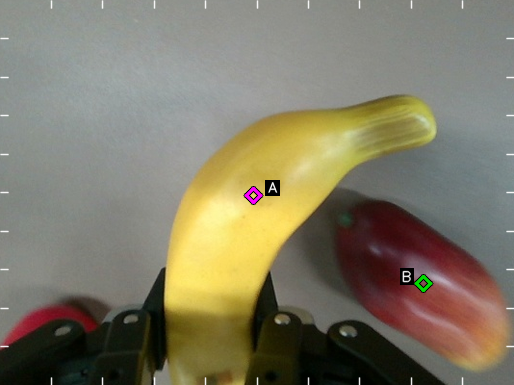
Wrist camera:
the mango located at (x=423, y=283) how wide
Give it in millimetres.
59 mm
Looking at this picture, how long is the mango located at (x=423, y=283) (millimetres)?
116 mm
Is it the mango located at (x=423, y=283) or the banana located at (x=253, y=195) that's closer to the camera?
the banana
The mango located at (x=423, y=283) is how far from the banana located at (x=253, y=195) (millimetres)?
137 mm
